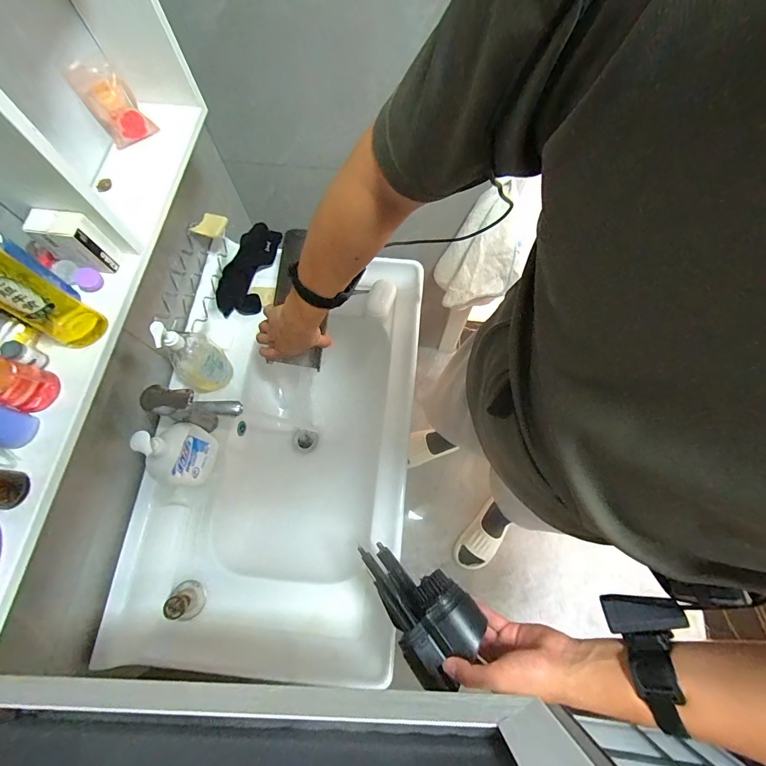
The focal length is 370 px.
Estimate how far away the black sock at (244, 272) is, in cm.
81.8
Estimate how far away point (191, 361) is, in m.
0.652
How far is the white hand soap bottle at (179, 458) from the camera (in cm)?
65.3
